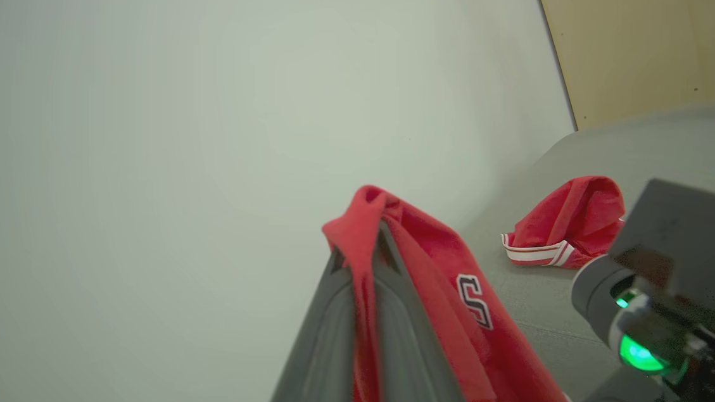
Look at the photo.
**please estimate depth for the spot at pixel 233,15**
The spot at pixel 233,15 sits about 689 mm away.

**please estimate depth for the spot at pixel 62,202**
The spot at pixel 62,202 sits about 525 mm away.

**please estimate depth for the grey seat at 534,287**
The grey seat at 534,287 sits about 477 mm away.

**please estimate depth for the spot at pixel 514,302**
The spot at pixel 514,302 sits about 479 mm away.

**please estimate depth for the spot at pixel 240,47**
The spot at pixel 240,47 sits about 698 mm away.

